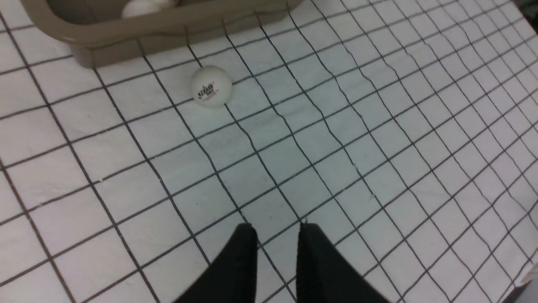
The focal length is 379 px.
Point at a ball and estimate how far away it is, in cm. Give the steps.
Location: (211, 87)
Edges: (190, 87), (232, 87)
Size in the image = 232 − 190 = 42 px
True size ≈ 4.0 cm
Distance = focal length × true size ÷ size in the image = 379 × 4.0 ÷ 42 = 36.1 cm
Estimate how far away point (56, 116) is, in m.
0.310
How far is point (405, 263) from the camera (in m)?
0.383
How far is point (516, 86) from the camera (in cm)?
59.5
